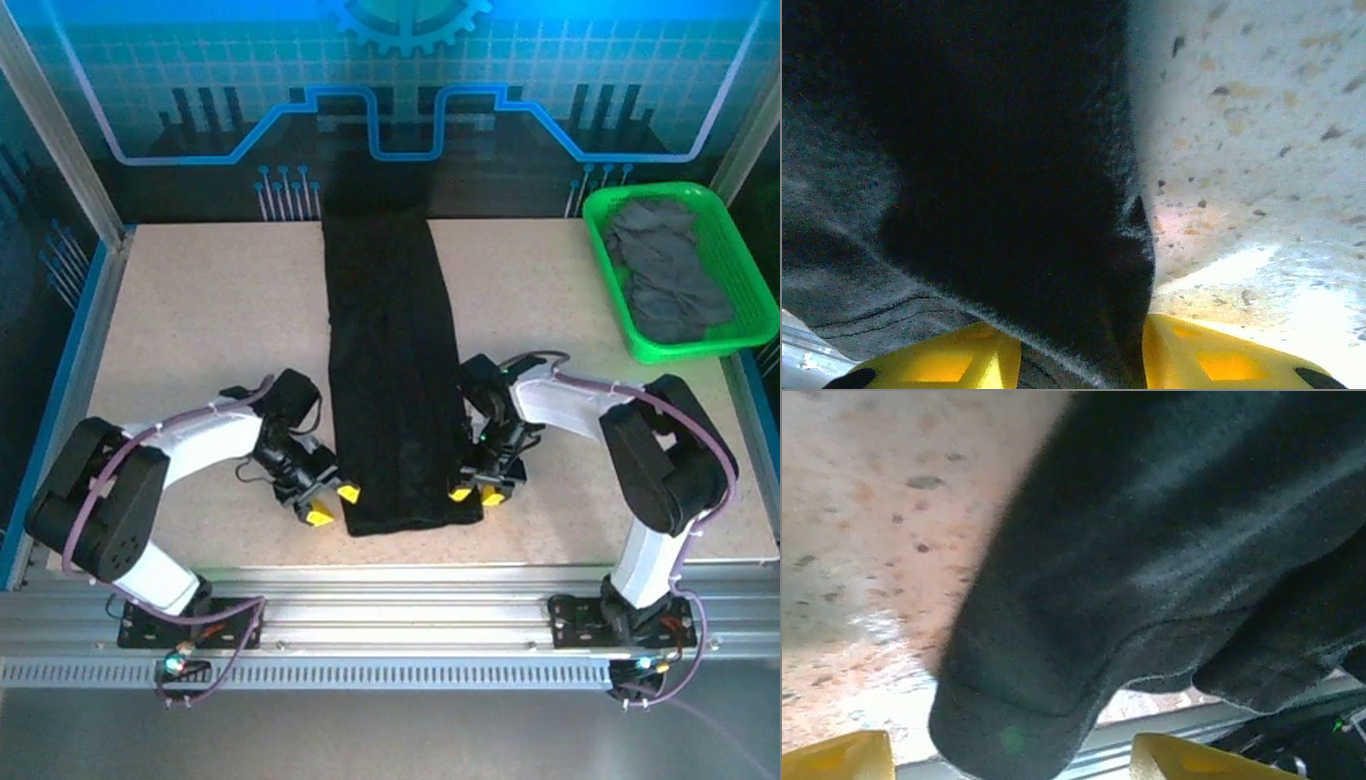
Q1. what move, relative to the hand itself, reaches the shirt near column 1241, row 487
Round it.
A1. 3 cm right, 4 cm up, 1 cm forward

